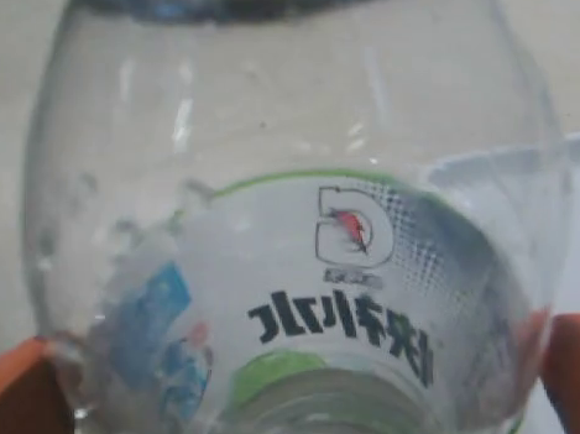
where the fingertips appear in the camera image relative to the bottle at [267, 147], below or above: below
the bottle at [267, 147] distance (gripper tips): 0.25 metres
